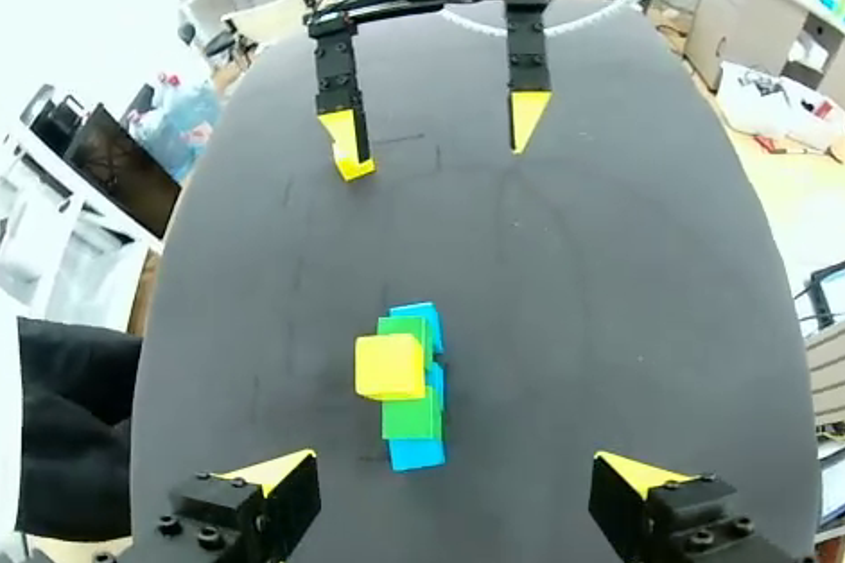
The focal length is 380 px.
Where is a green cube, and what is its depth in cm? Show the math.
Position in the image: (413, 418)
Opposite edges: (383, 412), (440, 412)
Apparent size = 440 - 383 = 57 px
True size: about 3.3 cm
Depth = focal length * true size / apparent size = 380 * 3.3 / 57 = 22.0 cm
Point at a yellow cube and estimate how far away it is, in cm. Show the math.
Position in the image: (390, 361)
Opposite edges: (356, 367), (422, 367)
Apparent size = 422 - 356 = 66 px
True size: about 3.5 cm
Depth = focal length * true size / apparent size = 380 * 3.5 / 66 = 20.2 cm
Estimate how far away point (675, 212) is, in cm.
29.6
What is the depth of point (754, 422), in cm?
22.6
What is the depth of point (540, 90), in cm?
16.9
